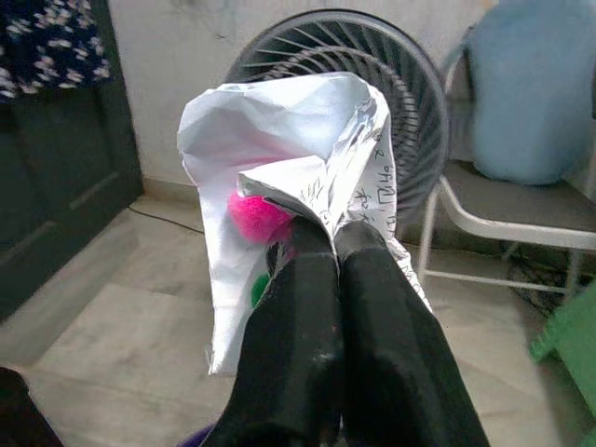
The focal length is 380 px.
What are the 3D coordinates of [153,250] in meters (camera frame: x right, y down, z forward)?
(-0.458, 0.092, 1.187)

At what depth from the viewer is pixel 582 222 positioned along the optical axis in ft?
2.708

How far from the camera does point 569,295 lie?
95.8 cm

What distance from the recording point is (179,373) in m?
0.875

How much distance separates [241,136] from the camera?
0.383 ft

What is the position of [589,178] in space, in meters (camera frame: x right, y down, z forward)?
(0.760, -0.112, 0.963)

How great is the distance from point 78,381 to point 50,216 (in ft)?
1.481

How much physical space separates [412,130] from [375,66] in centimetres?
7.7

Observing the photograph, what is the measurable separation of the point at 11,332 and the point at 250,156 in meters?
1.090

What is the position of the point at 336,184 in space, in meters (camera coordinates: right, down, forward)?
(0.010, -0.009, 0.091)

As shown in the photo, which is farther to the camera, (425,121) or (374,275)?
(425,121)

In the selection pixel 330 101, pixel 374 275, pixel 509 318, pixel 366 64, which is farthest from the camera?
pixel 509 318

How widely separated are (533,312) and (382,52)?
1032 mm

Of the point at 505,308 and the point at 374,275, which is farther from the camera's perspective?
the point at 505,308

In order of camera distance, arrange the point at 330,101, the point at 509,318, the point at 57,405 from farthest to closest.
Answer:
the point at 509,318 > the point at 57,405 > the point at 330,101

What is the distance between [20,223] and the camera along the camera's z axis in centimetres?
93.3

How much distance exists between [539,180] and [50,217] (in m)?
1.302

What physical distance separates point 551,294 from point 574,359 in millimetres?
302

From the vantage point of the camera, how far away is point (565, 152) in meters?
0.921

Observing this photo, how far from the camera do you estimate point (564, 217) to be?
83.4 cm

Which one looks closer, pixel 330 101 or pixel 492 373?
pixel 330 101

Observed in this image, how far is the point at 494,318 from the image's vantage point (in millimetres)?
1057

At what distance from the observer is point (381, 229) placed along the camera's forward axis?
0.357 feet
